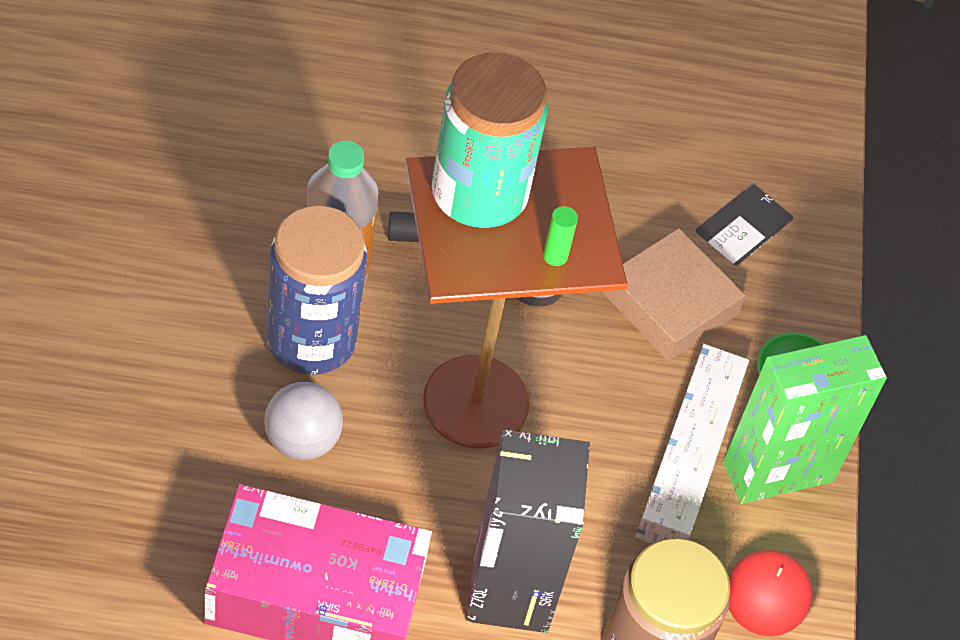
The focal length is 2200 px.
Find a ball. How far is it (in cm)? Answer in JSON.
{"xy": [303, 421], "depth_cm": 184.1}
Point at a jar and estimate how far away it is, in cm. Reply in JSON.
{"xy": [315, 289], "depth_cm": 182.6}
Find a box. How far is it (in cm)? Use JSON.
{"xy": [803, 418], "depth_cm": 180.9}
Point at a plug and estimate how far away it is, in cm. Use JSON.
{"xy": [402, 227], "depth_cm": 200.8}
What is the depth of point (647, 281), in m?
1.994
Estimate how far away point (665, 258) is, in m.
2.011
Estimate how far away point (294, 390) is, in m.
1.856
